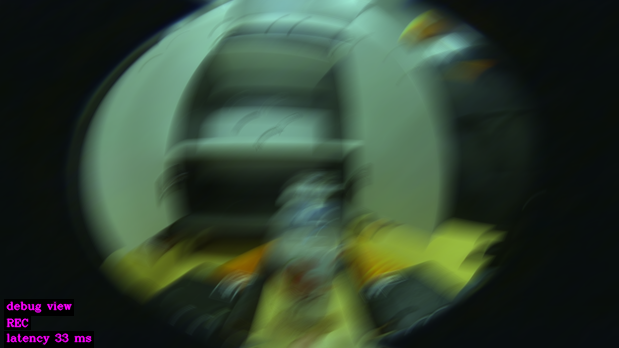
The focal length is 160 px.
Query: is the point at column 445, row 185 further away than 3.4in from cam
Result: Yes
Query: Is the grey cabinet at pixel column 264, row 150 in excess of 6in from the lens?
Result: Yes
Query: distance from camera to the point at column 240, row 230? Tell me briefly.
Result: About 12.5in from the camera.
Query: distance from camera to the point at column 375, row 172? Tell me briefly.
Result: 13.0in from the camera.
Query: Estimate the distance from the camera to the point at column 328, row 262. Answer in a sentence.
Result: I'd say 3.7in.
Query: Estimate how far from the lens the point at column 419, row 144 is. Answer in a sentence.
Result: I'd estimate 8.5in.
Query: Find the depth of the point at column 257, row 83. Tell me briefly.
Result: 21.0in, roughly.
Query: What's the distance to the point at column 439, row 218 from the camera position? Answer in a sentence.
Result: It's about 7.1in away.
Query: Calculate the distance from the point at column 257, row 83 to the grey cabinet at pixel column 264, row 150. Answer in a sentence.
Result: It comes to 17.9in.
